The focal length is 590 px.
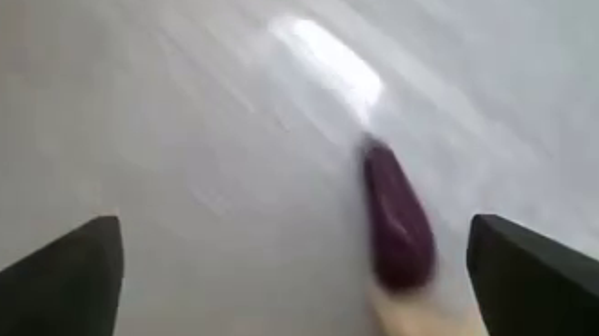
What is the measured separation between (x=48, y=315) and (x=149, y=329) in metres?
0.18

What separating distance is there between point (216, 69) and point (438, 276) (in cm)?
12.4

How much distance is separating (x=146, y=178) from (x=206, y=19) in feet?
0.24

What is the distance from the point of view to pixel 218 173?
0.25 m

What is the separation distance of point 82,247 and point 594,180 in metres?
0.21

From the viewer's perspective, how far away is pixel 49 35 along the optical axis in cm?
25.4

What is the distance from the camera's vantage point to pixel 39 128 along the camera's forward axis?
9.87 inches

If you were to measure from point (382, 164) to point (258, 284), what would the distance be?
0.07m

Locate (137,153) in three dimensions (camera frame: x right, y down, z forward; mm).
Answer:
(-71, -6, 248)

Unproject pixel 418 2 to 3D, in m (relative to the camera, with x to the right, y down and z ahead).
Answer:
(0.049, -0.069, 0.250)

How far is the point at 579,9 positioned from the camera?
0.25 m

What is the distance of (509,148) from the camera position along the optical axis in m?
0.24

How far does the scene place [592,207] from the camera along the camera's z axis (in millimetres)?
239

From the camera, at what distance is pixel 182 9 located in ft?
0.83

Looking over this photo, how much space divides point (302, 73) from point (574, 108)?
0.11m

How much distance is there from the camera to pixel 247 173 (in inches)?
9.67

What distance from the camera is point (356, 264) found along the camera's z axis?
0.790 feet

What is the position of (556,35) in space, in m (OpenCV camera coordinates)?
(0.103, -0.054, 0.246)
